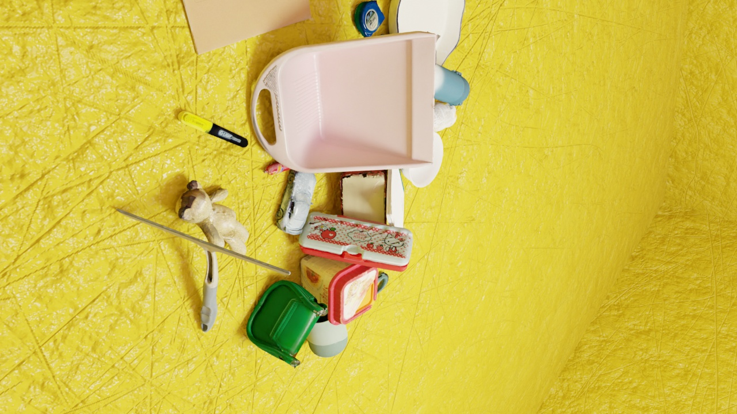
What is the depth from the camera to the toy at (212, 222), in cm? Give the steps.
Edges: (176, 205), (248, 232)
True size across the line of sight: about 11.7 cm
Size in pixels = sqrt((248 - 176)^2 + (232 - 205)^2) = 77 px
Focal length: about 530 px
Distance = focal length * true size / size in pixels = 530 * 11.7 / 77 = 80.5 cm
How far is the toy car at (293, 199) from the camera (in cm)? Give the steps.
Edges: (305, 173), (286, 233)
True size across the line of sight: about 11.1 cm
Size in pixels = sqrt((305 - 286)^2 + (233 - 173)^2) = 63 px
Distance = focal length * true size / size in pixels = 530 * 11.1 / 63 = 93.4 cm
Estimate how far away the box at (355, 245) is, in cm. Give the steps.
Edges: (300, 233), (411, 254)
True size across the line of sight: about 20.2 cm
Size in pixels = sqrt((411 - 300)^2 + (254 - 233)^2) = 113 px
Distance = focal length * true size / size in pixels = 530 * 20.2 / 113 = 94.7 cm
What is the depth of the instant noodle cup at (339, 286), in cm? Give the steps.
Edges: (301, 283), (377, 283)
True size across the line of sight: about 14.4 cm
Size in pixels = 377 - 301 = 76 px
Distance = focal length * true size / size in pixels = 530 * 14.4 / 76 = 100.4 cm
